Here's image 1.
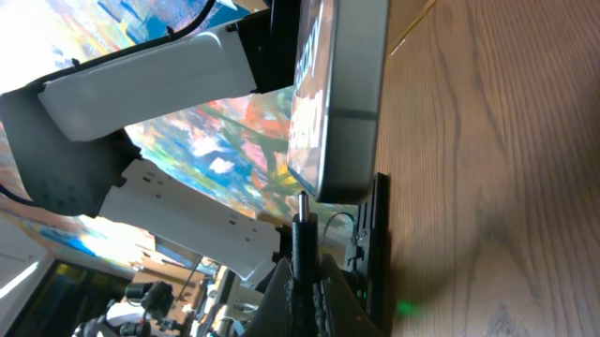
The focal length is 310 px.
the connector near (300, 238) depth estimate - 0.082 m
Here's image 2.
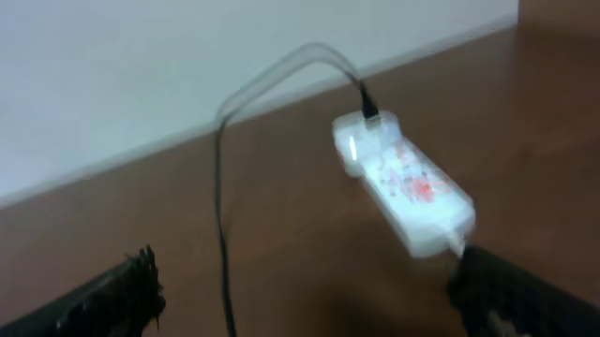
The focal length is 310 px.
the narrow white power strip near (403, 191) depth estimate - 0.290 m
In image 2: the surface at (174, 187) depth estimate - 0.472 m
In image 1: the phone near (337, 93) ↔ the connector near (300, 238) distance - 0.047 m
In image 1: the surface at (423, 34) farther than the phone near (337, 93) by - 0.548 m
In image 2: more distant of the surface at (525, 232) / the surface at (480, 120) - the surface at (480, 120)
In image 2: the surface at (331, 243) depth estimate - 0.297 m
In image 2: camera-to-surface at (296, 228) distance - 0.327 m
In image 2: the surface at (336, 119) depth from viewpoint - 0.495 m
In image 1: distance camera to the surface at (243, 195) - 1.525 m
